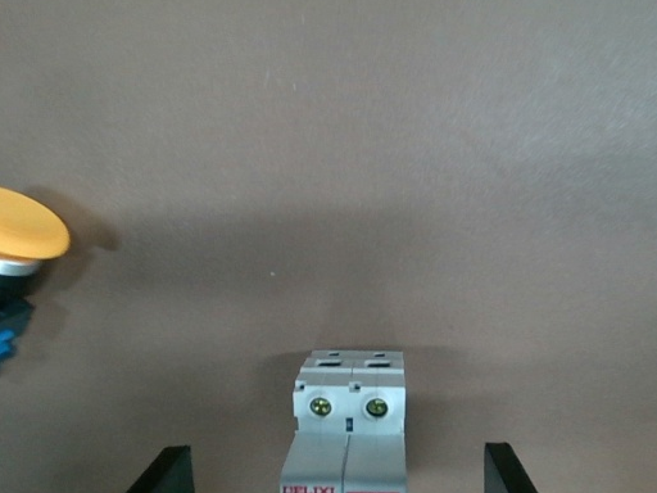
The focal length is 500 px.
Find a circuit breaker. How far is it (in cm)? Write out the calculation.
Location: (349, 470)
Edges: (284, 464), (406, 464)
Apparent size = 406 - 284 = 122 px
Actual size: about 3.6 cm
Depth = focal length * actual size / apparent size = 500 * 3.6 / 122 = 14.8 cm
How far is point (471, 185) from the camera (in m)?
0.182
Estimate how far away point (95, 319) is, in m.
0.198
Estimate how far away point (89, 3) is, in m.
0.177
